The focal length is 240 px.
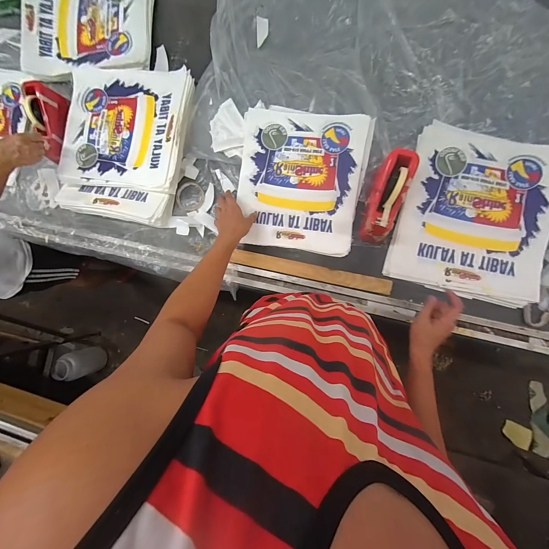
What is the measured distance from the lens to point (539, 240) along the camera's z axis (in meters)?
0.584

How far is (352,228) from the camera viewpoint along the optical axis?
2.163 feet

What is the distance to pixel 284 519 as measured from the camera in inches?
5.06

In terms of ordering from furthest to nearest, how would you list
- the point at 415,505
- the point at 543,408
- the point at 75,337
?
the point at 75,337, the point at 543,408, the point at 415,505

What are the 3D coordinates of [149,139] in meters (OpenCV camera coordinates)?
(-0.360, -0.389, 0.705)

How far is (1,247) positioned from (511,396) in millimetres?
2311

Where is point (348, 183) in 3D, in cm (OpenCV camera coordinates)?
(19.9, -24.3, 65.8)

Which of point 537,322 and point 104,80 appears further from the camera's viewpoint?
point 104,80

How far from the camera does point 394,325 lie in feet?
1.997

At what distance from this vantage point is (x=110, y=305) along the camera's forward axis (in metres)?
1.569

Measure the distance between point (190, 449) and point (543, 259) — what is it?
32.50 inches

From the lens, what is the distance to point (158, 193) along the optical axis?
70.2cm

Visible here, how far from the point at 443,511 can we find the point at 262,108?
854 millimetres

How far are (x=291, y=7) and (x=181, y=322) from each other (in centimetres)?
95.3

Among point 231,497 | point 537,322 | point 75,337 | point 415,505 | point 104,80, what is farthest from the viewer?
point 75,337

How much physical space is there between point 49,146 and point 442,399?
2.048 meters

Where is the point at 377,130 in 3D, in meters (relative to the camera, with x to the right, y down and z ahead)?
(0.267, -0.374, 0.635)

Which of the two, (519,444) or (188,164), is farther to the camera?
(519,444)

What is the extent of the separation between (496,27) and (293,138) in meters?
0.604

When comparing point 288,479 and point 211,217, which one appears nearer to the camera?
point 288,479

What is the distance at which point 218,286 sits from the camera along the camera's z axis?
1.658 ft

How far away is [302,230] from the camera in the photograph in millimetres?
674

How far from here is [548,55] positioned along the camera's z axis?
0.633 meters
